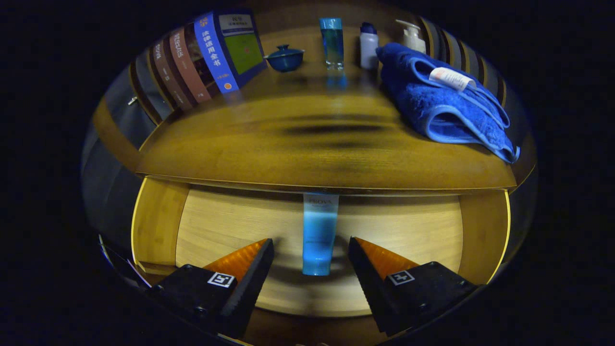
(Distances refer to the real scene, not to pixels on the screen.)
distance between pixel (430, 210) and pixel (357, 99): 197 millimeters
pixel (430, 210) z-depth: 176 millimeters
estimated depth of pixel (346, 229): 183 millimeters
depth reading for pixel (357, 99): 131 millimeters
